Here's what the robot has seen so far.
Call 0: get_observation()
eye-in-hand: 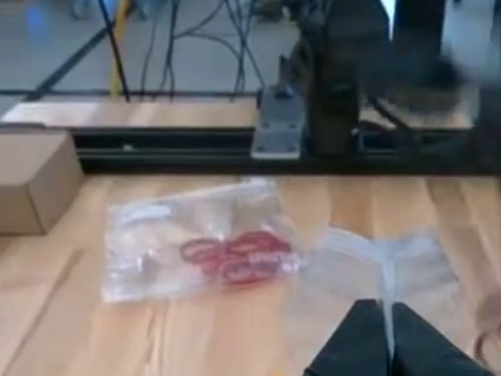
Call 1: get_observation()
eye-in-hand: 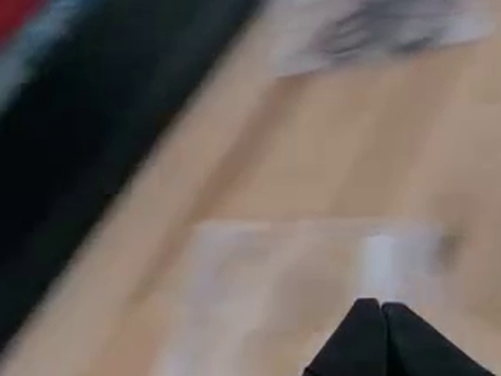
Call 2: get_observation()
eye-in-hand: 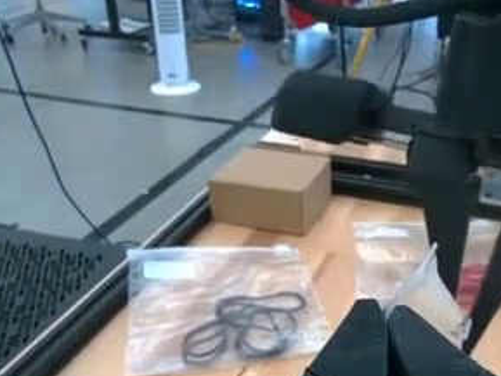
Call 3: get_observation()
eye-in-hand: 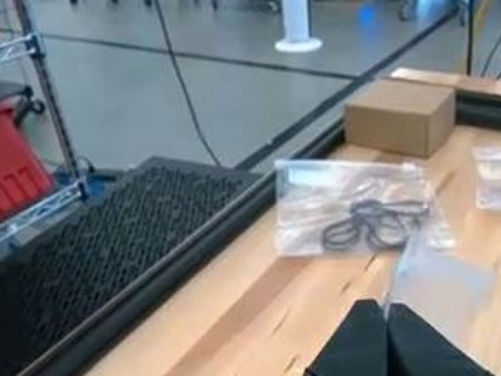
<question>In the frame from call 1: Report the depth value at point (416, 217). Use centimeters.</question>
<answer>Point (416, 217) is at a depth of 32.3 centimetres.</answer>
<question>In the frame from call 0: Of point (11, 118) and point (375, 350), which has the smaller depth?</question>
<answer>Looking at point (11, 118) and point (375, 350), what sits nearer the lens is point (375, 350).</answer>
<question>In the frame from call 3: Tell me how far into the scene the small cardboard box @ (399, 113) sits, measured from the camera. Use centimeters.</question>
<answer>The depth of the small cardboard box @ (399, 113) is 63.2 centimetres.</answer>
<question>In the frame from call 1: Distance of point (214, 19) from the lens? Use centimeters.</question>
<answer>The distance between the camera and point (214, 19) comes out to 46.1 centimetres.</answer>
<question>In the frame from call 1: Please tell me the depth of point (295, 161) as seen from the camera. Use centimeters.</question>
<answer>The range from the camera to point (295, 161) is 37.7 centimetres.</answer>
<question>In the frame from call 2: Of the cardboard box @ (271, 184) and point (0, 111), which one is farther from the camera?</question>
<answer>Between point (0, 111) and the cardboard box @ (271, 184), the greater distance from the camera belongs to point (0, 111).</answer>
